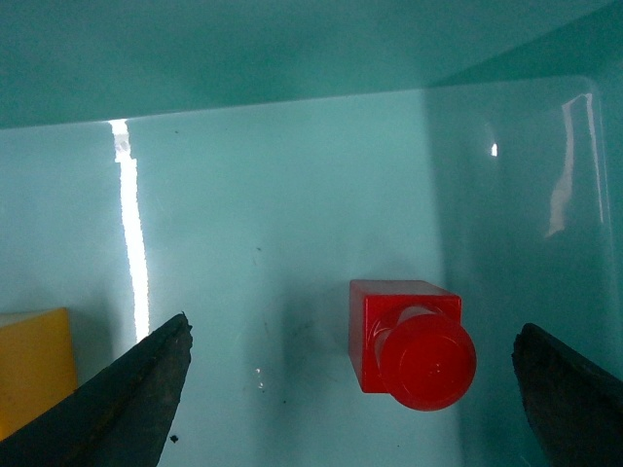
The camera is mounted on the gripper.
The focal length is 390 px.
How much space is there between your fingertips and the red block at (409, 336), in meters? ~0.015 m.
